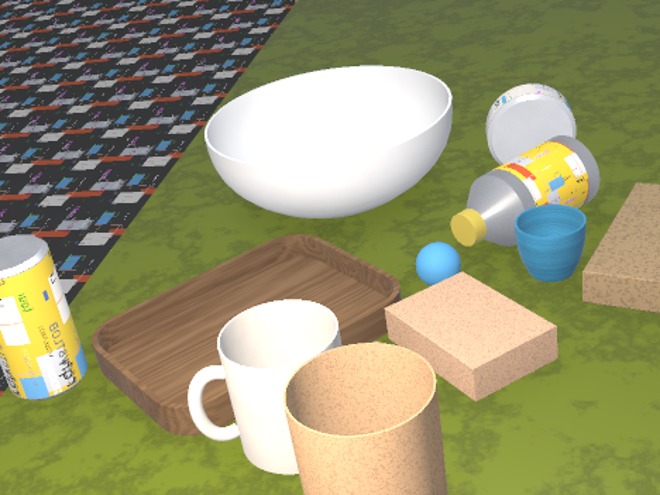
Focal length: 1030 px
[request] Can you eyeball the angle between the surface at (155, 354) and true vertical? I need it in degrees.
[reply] 90 deg.
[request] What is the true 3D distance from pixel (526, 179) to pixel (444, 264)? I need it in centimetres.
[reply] 10.9 centimeters.
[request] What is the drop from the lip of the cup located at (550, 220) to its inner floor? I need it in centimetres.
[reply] 4.5 centimeters.
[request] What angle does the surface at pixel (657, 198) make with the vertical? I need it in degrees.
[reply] 90 deg.
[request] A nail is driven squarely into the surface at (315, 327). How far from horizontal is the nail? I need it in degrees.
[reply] 0 deg.
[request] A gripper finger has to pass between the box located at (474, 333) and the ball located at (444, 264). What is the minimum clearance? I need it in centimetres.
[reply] 2.0 centimeters.
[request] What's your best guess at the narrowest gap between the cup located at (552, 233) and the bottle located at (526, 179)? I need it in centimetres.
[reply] 0.5 centimeters.
